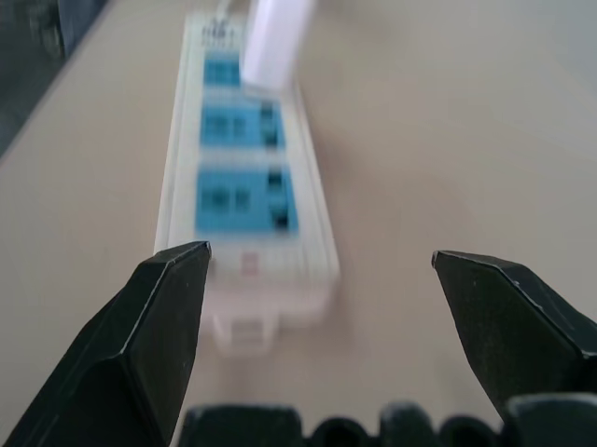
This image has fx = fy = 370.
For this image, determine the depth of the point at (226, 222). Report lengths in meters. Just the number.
0.126
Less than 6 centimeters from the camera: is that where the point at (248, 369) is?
No.
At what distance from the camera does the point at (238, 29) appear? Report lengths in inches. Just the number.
8.1
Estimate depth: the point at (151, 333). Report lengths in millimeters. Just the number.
64
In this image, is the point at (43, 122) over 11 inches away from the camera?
No.
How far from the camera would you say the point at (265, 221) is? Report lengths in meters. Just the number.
0.130
